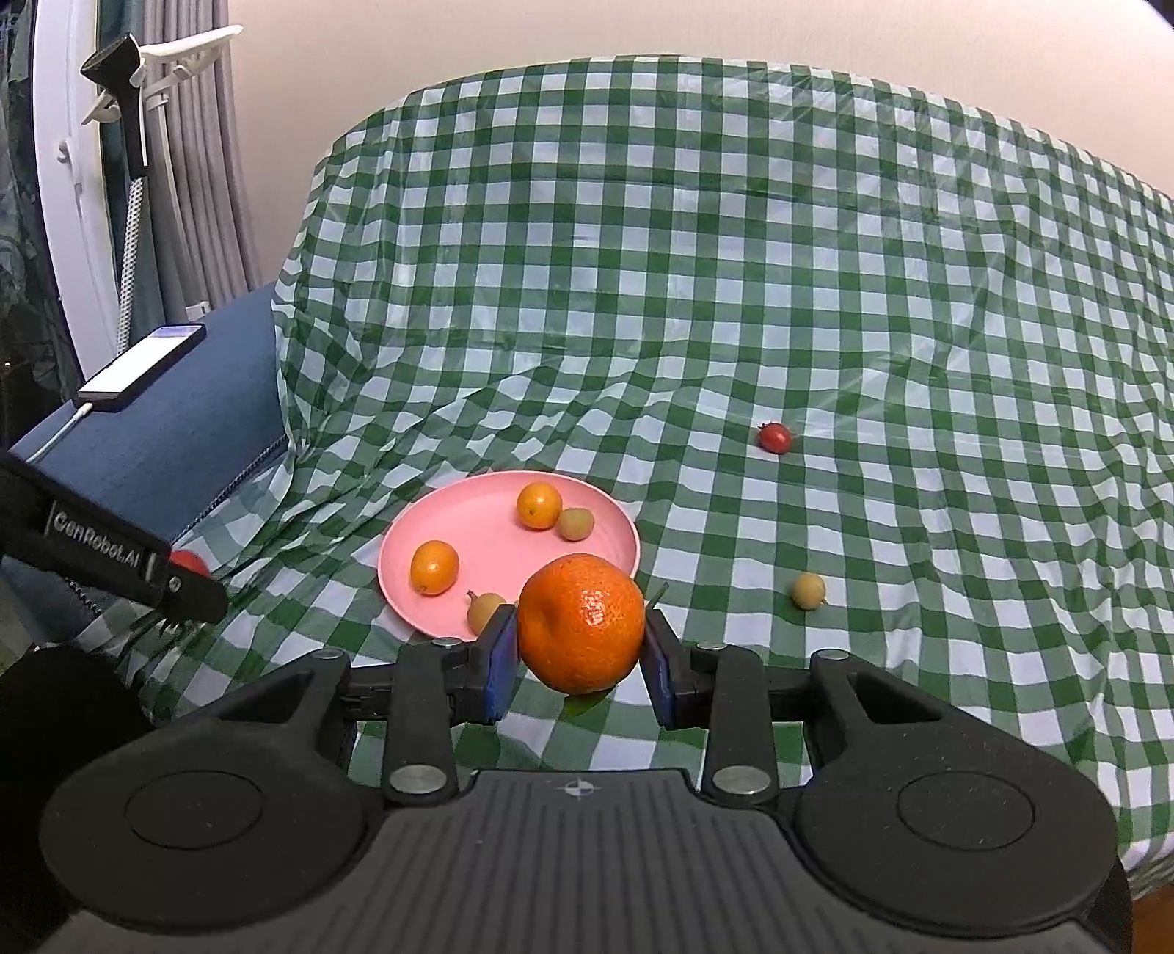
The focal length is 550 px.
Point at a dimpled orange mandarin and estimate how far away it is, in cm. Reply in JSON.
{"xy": [582, 633], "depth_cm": 12.4}
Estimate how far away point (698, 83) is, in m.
0.563
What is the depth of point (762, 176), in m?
0.591
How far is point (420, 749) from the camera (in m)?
0.064
